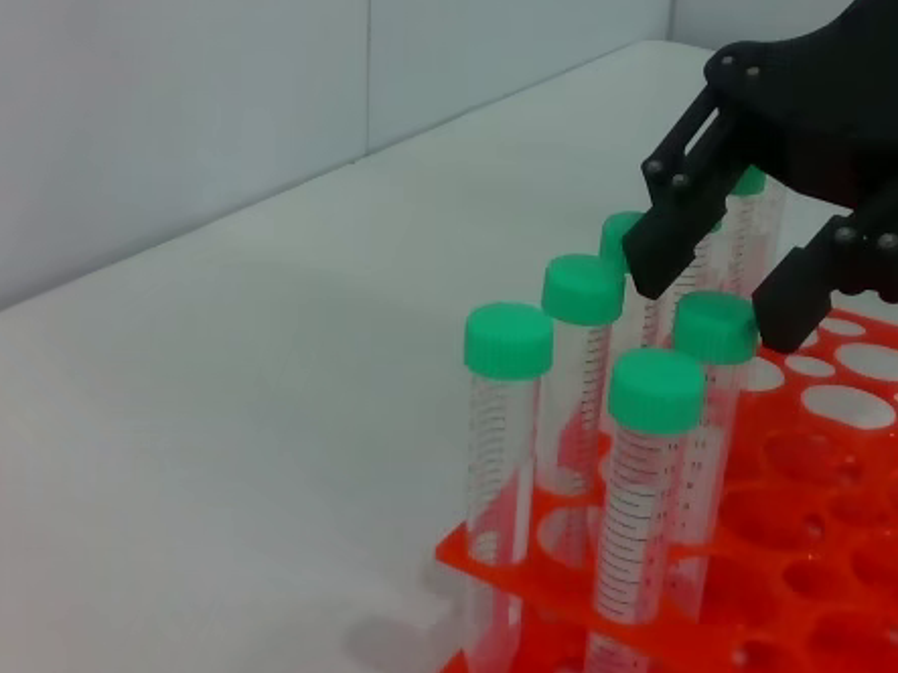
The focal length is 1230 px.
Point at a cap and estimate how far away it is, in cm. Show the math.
Location: (714, 325)
Edge pixels: (674, 328), (757, 328)
Size in the image = 757 − 674 = 83 px
Actual size ≈ 2.0 cm
Distance from the camera = focal length × actual size / size in the image = 1230 × 2.0 / 83 = 29.6 cm
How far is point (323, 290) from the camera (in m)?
0.561
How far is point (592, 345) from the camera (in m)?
0.319
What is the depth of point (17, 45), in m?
0.491
